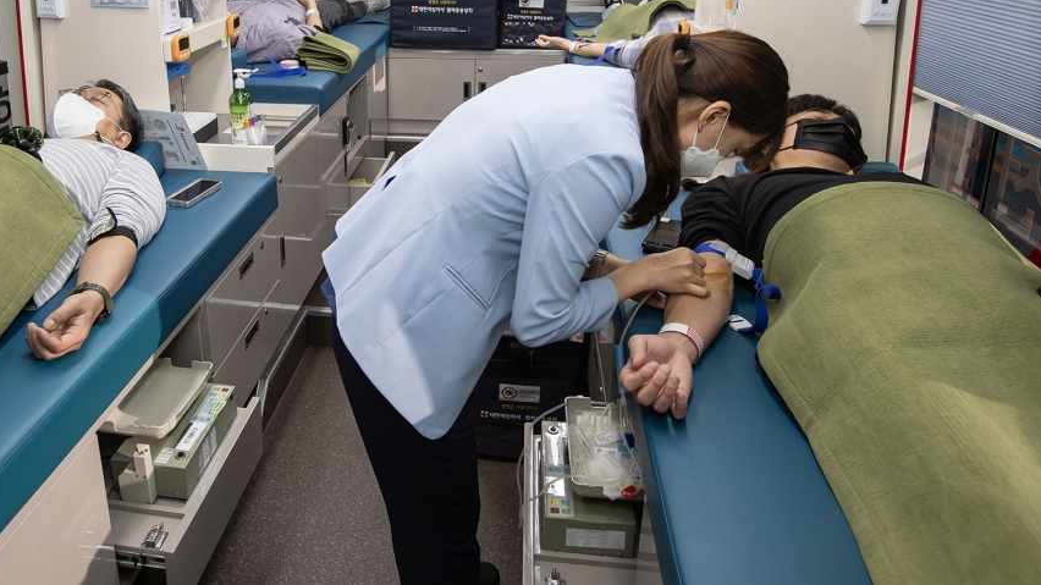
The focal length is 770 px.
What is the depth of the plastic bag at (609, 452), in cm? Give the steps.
Endpoints: (610, 404), (611, 499)
Real span ≈ 21.5 cm
Apparent span = sqrt((611 - 610)^2 + (499 - 404)^2) = 95 px
Depth = focal length * real span / apparent span = 770 * 21.5 / 95 = 174.3 cm
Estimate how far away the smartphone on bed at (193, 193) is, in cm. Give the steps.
Endpoints: (172, 206), (217, 180)
Real span ≈ 17.2 cm
Apparent span = sqrt((217 - 172)^2 + (206 - 180)^2) = 52 px
Depth = focal length * real span / apparent span = 770 * 17.2 / 52 = 254.7 cm
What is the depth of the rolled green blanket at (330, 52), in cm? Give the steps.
Endpoints: (301, 45), (354, 66)
Real span ≈ 29.8 cm
Apparent span = sqrt((354 - 301)^2 + (66 - 45)^2) = 57 px
Depth = focal length * real span / apparent span = 770 * 29.8 / 57 = 402.6 cm
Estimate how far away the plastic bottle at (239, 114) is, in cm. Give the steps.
Endpoints: (240, 76), (240, 143)
Real span ≈ 26.5 cm
Apparent span = 143 - 76 = 67 px
Depth = focal length * real span / apparent span = 770 * 26.5 / 67 = 304.6 cm
